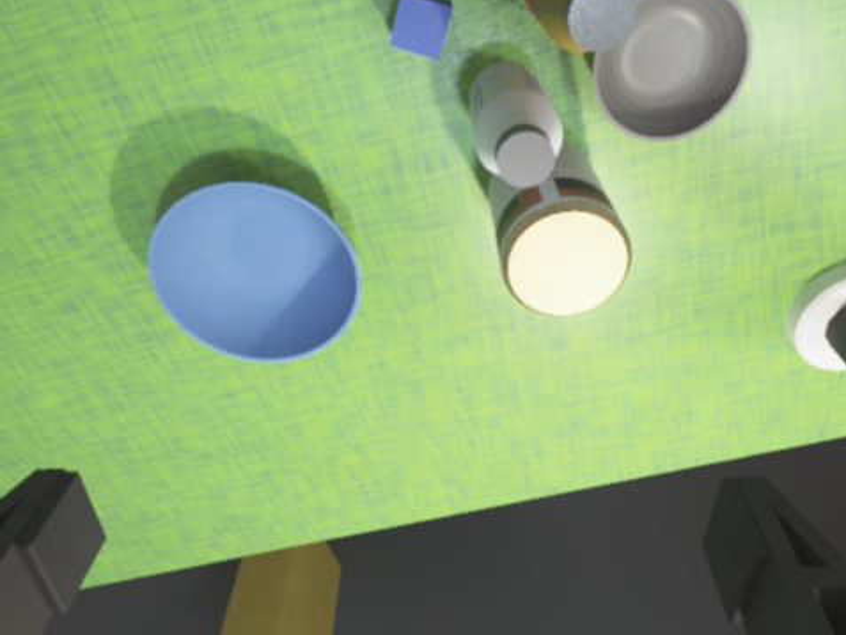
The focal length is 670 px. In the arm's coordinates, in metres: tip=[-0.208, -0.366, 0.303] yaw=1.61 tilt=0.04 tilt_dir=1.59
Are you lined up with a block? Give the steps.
Block: pixel (421, 22)
Spot straight below the gripper: (424, 49)
Error right in the picture ≈ -0.002 m
Error up in the picture ≈ 0.015 m
Picture right, in the arm's axes = (cos(yaw), sin(yaw)) = (cos(1.61), sin(1.61)) = (-0.039, 0.999)
Picture up, in the arm's axes = (-sin(yaw), cos(yaw)) = (-0.999, -0.039)
Move = error right * picture right + error up * picture up = -0.002 * (-0.039, 0.999) + 0.015 * (-0.999, -0.039) = (-0.015, -0.003) m
Goal = tip + move = (-0.208, -0.366) + (-0.015, -0.003) = (-0.223, -0.369) m
Length of the move = sqrt((-0.015)^2 + (-0.003)^2) = 0.015 m
Lined up (within 0.02 m)? 0.015 < 0.02, so yes
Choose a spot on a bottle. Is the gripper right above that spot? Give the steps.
Bottle: pixel (515, 125)
Spot straight below the gripper: (424, 49)
Error right in the picture ≈ 0.047 m
Error up in the picture ≈ -0.025 m
Picture right, in the arm's axes = (cos(yaw), sin(yaw)) = (cos(1.61), sin(1.61)) = (-0.039, 0.999)
Picture up, in the arm's axes = (-sin(yaw), cos(yaw)) = (-0.999, -0.039)
Move = error right * picture right + error up * picture up = 0.047 * (-0.039, 0.999) + (-0.025) * (-0.999, -0.039) = (0.023, 0.048) m
Goal = tip + move = (-0.208, -0.366) + (0.023, 0.048) = (-0.185, -0.318) m
Length of the move = sqrt(0.023^2 + 0.048^2) = 0.053 m
Lined up (within 0.02 m)? 0.053 >= 0.02, so no
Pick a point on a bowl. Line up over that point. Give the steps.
Bowl: pixel (676, 62)
Spot straight below the gripper: (424, 49)
Error right in the picture ≈ 0.157 m
Error up in the picture ≈ -0.015 m
Picture right, in the arm's axes = (cos(yaw), sin(yaw)) = (cos(1.61), sin(1.61)) = (-0.039, 0.999)
Picture up, in the arm's axes = (-sin(yaw), cos(yaw)) = (-0.999, -0.039)
Move = error right * picture right + error up * picture up = 0.157 * (-0.039, 0.999) + (-0.015) * (-0.999, -0.039) = (0.009, 0.157) m
Goal = tip + move = (-0.208, -0.366) + (0.009, 0.157) = (-0.199, -0.209) m
Length of the move = sqrt(0.009^2 + 0.157^2) = 0.157 m
Lined up to begin with (within 0.02 m)? 0.157 >= 0.02, so no
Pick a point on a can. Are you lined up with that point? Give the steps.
Can: pixel (559, 238)
Spot straight below the gripper: (424, 49)
Error right in the picture ≈ 0.072 m
Error up in the picture ≈ -0.082 m
Picture right, in the arm's axes = (cos(yaw), sin(yaw)) = (cos(1.61), sin(1.61)) = (-0.039, 0.999)
Picture up, in the arm's axes = (-sin(yaw), cos(yaw)) = (-0.999, -0.039)
Move = error right * picture right + error up * picture up = 0.072 * (-0.039, 0.999) + (-0.082) * (-0.999, -0.039) = (0.079, 0.075) m
Goal = tip + move = (-0.208, -0.366) + (0.079, 0.075) = (-0.129, -0.291) m
Length of the move = sqrt(0.079^2 + 0.075^2) = 0.109 m
Lined up (within 0.02 m)? 0.109 >= 0.02, so no
